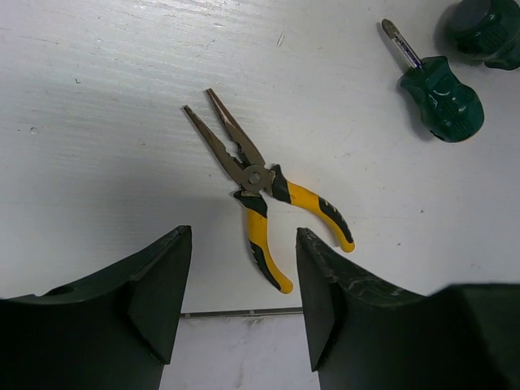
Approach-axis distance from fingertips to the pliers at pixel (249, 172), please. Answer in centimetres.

5.7

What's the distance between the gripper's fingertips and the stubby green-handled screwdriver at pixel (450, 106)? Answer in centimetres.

16.0

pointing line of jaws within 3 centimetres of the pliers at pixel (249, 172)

yes

